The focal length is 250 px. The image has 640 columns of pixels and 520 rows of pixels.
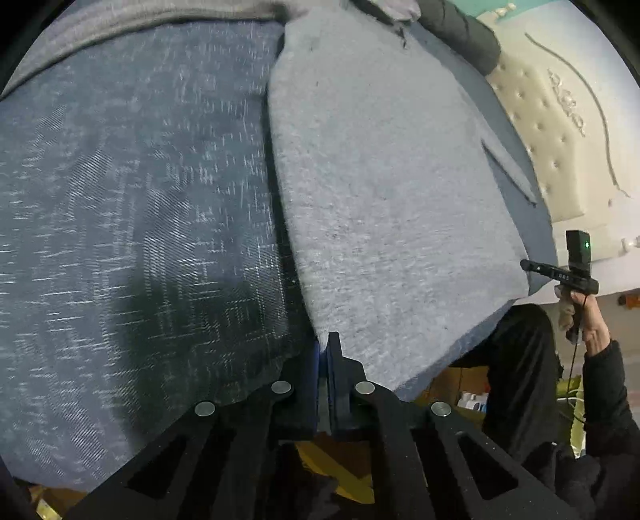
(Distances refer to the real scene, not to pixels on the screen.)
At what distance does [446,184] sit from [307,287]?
0.24 m

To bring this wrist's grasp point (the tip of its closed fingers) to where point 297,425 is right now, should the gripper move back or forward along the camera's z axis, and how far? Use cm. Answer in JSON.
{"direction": "back", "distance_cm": 6.8}

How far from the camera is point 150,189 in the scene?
0.11 meters

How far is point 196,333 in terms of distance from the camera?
112 millimetres

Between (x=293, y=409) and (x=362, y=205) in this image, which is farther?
(x=362, y=205)

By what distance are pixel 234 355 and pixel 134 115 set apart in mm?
169

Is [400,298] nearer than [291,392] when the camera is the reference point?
No

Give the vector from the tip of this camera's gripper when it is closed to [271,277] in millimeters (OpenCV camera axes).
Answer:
(-27, -31, 10)

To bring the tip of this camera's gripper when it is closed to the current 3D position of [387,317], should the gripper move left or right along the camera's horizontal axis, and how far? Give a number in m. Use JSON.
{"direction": "right", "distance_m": 0.050}

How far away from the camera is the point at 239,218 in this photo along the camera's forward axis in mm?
135

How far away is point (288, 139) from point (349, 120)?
77mm

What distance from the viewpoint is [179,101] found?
12.2 cm

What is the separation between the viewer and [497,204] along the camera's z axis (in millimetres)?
377

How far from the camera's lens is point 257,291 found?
0.13m

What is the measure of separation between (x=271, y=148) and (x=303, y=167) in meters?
0.03

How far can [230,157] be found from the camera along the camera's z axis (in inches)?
5.39

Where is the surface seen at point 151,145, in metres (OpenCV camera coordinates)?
(-0.104, -0.078, 0.111)

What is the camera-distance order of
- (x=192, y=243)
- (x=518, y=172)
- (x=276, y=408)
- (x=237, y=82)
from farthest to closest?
1. (x=518, y=172)
2. (x=237, y=82)
3. (x=192, y=243)
4. (x=276, y=408)

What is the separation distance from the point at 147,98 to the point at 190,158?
0.232 ft

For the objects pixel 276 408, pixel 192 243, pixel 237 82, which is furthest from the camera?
pixel 237 82

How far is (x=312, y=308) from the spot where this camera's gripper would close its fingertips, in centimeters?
1.8

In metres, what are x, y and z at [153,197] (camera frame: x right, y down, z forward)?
(-0.092, -0.041, 0.110)

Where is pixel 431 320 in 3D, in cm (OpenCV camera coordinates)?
(9.9, 4.3, 19.8)

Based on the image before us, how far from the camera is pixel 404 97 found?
0.874ft

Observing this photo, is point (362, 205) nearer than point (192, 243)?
No

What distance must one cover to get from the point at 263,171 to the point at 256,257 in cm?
5.7

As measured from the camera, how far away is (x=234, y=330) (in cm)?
12.3
